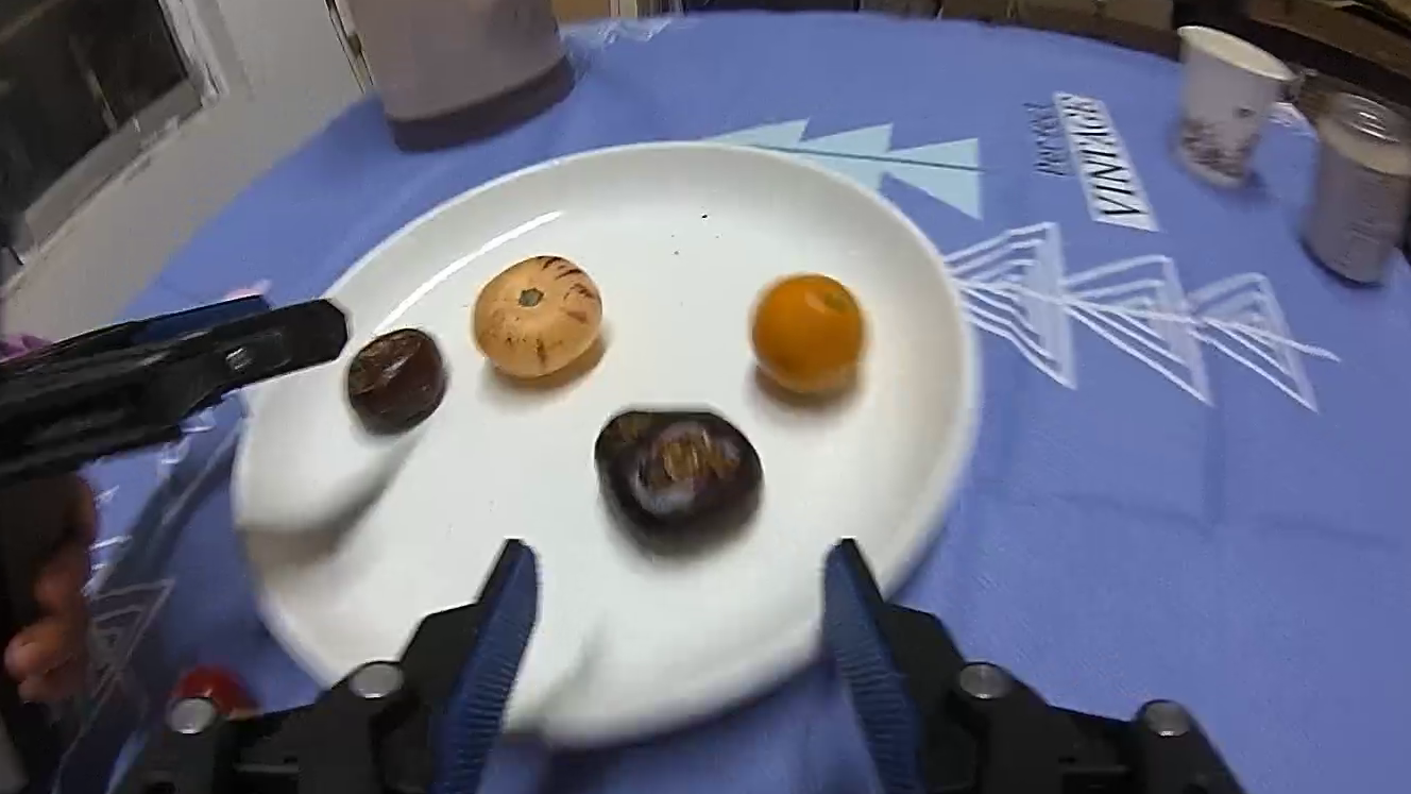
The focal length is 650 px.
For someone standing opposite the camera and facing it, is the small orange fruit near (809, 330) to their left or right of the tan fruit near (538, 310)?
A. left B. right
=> A.
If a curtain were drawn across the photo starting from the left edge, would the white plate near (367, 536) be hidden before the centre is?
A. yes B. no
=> A.
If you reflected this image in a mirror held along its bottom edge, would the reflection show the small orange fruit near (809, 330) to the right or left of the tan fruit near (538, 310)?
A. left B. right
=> B.
